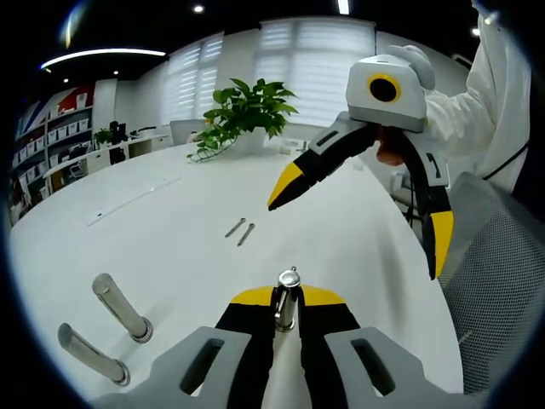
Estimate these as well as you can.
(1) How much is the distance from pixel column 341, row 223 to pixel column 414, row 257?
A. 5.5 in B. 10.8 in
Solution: A
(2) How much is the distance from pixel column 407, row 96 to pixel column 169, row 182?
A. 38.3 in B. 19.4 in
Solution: B
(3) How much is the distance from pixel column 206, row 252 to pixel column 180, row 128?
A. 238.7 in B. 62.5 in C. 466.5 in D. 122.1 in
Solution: B
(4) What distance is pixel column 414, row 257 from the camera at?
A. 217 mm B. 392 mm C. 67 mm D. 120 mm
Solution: A
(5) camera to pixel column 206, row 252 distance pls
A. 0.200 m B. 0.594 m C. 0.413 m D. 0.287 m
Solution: A
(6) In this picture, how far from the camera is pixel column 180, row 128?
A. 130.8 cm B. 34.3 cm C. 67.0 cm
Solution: A
